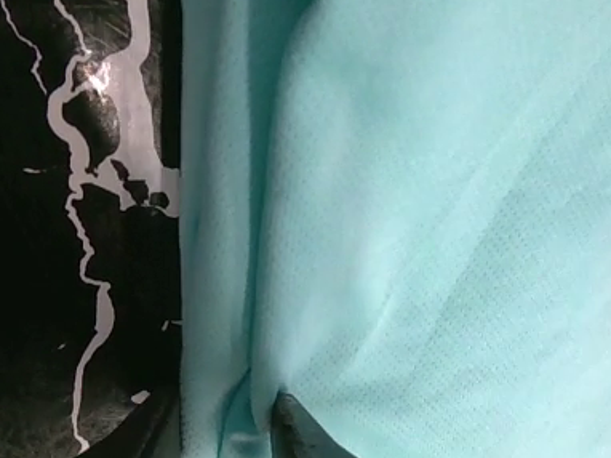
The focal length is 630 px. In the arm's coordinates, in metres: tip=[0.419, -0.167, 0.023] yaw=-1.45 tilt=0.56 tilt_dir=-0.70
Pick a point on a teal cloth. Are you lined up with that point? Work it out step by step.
Teal cloth: at (463, 167)
Going straight down, the gripper lands at: (224, 405)
Gap right in the picture ≈ 0.048 m
Gap up in the picture ≈ 0.056 m
Picture right, in the arm's axes = (cos(yaw), sin(yaw)) = (cos(-1.45), sin(-1.45)) = (0.121, -0.993)
Picture up, in the arm's axes = (-sin(yaw), cos(yaw)) = (0.993, 0.121)
Move = gap right × picture right + gap up × picture up = 0.048 × (0.121, -0.993) + 0.056 × (0.993, 0.121) = (0.061, -0.041) m
New position = tip + move = (0.419, -0.167) + (0.061, -0.041) = (0.480, -0.208) m
Distance to move = √(0.061² + (-0.041)²) = 0.073 m
Lined up (within 0.02 m)? 0.073 ≥ 0.02, so no
